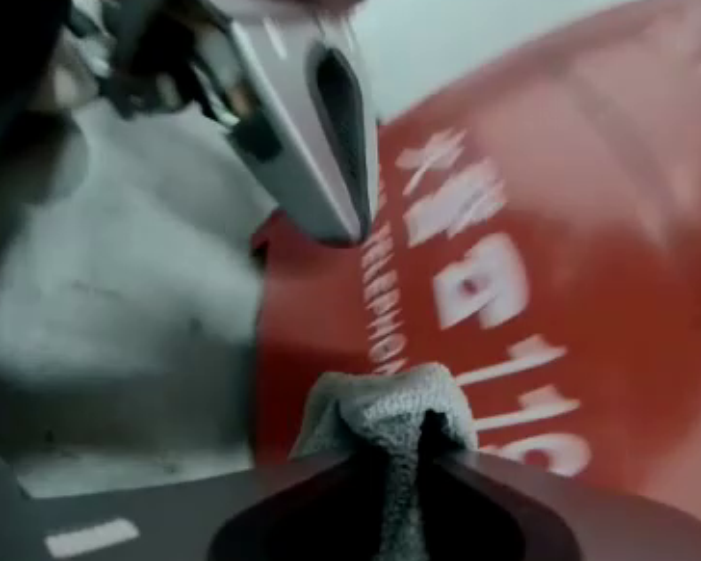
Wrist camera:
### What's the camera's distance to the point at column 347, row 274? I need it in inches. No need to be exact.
9 in.

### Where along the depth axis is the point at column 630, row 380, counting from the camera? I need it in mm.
79 mm.

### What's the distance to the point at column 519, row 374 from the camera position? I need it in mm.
113 mm.

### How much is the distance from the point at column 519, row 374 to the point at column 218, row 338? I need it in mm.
273 mm.

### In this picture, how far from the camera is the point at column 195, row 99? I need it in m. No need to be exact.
0.12 m.

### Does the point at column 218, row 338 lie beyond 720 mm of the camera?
No.

